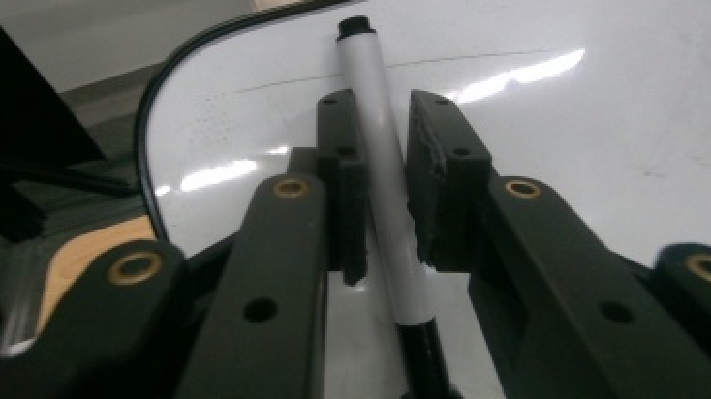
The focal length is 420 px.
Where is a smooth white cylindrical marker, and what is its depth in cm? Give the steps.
Position in the image: (359, 43)
Edge pixels: (353, 18), (415, 323)
Span in pixels = sqrt((415 - 353)^2 + (323 - 18)^2) = 311 px
Actual span ≈ 7.2 cm
Depth = focal length * actual span / span in pixels = 420 * 7.2 / 311 = 9.7 cm
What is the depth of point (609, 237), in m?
0.117
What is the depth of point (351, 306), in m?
0.106
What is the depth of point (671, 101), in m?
0.119
